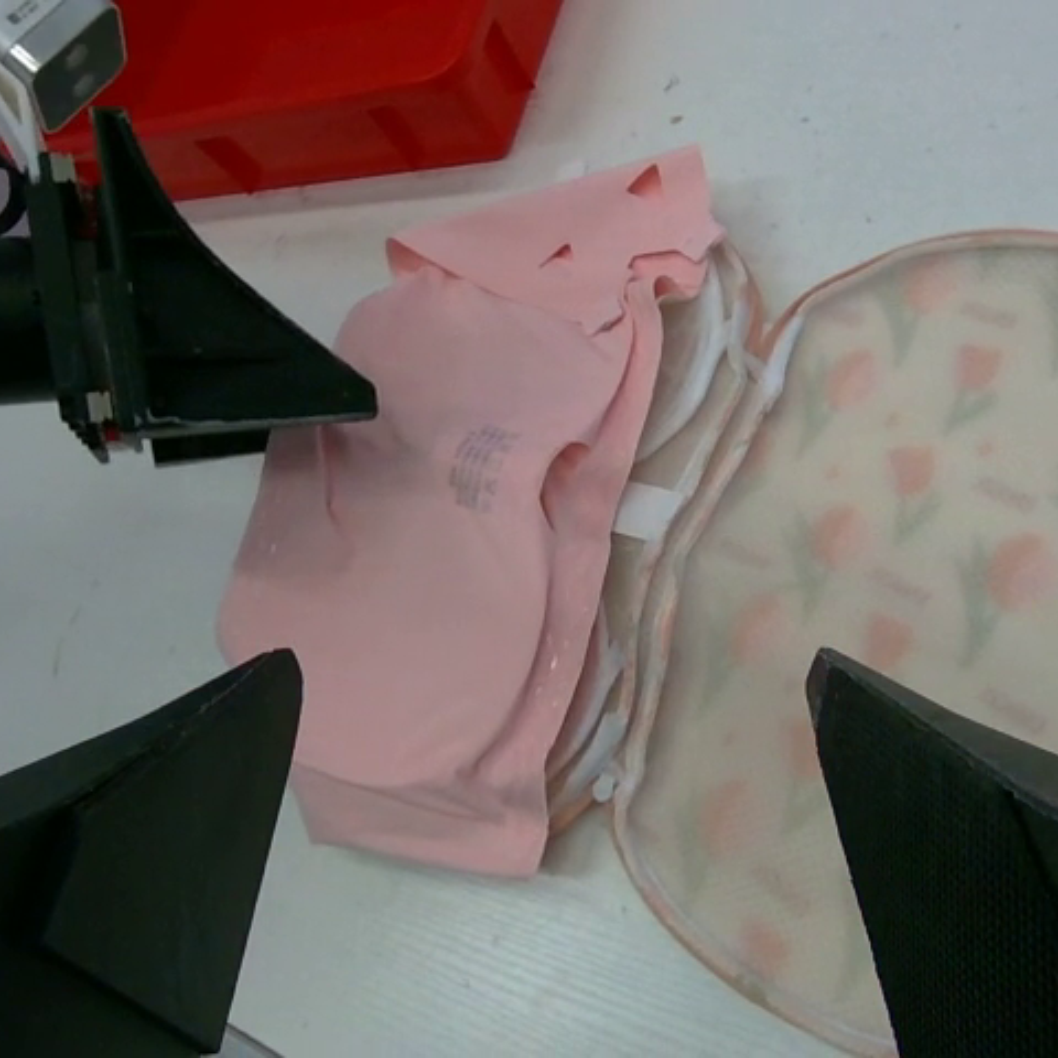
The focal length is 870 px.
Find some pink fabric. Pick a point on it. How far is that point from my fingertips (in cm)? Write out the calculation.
Where the fingertips would meet: at (547, 647), depth ≈ 14.9 cm
Pink fabric: at (428, 545), depth ≈ 35.5 cm
Ahead = object depth − fingertip depth = 35.5 − 14.9 = 20.6 cm
Right of the fingertips ≈ -5.0 cm
Down from the fingertips ≈ -1.7 cm
Distance = √(ahead² + right² + down²) = √(20.6² + (-5.0)² + (-1.7)²) = 21.3 cm
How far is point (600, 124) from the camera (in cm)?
47.9
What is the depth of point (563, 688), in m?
0.325
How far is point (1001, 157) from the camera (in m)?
0.367
